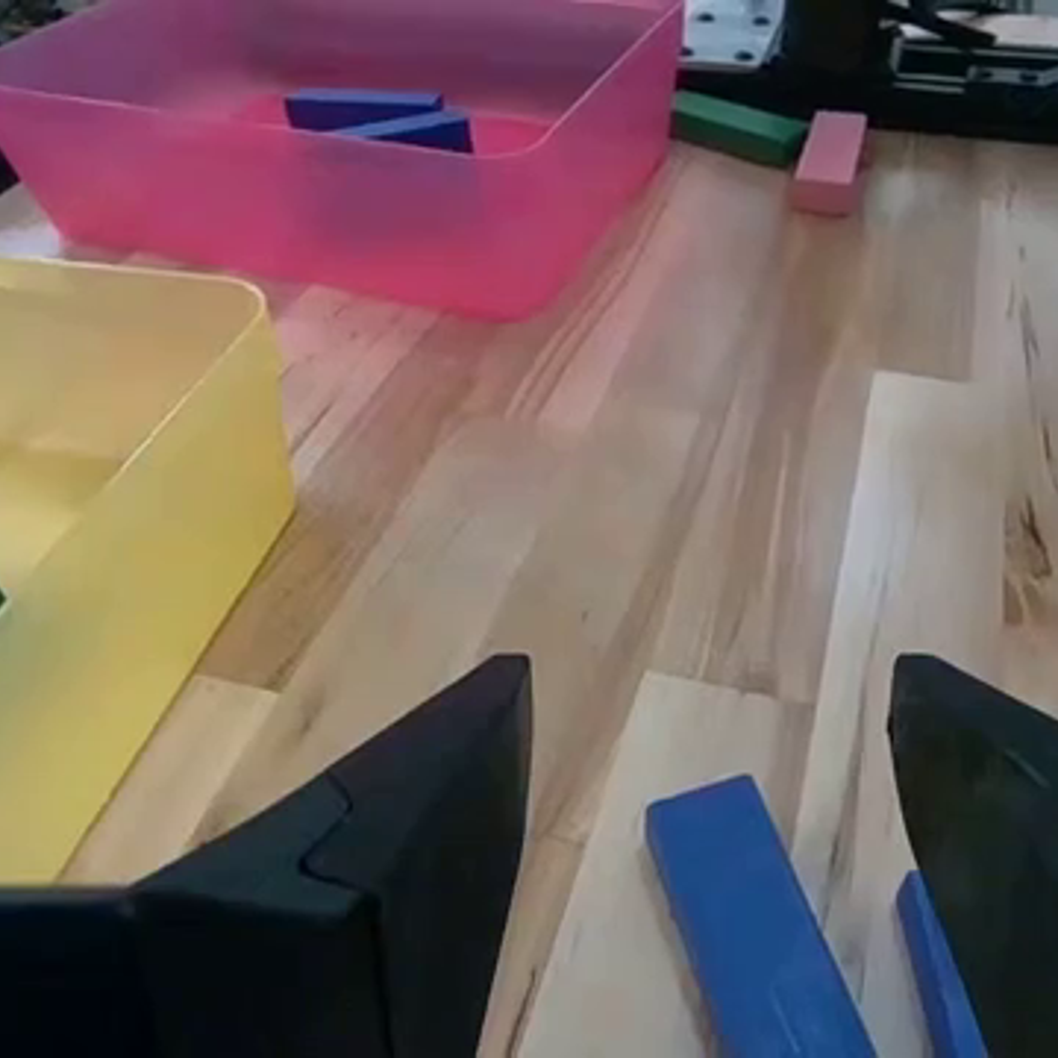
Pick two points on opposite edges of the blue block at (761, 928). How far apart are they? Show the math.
Physical span ≈ 2.5 cm
Edges: (690, 955), (811, 911)
Span in pixels = √((811 - 690)² + (955 - 911)²) = 129 px
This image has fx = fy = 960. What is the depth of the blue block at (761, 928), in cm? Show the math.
Distance from the camera = focal length · physical span / span in pixels = 960 · 2.5 / 129 = 18.6 cm
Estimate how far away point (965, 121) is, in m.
0.454
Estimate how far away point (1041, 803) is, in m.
0.074
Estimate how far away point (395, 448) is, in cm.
31.0
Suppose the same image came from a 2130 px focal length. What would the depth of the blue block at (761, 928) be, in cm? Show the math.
Distance from the camera = focal length · physical span / span in pixels = 2130 · 2.5 / 129 = 41.3 cm
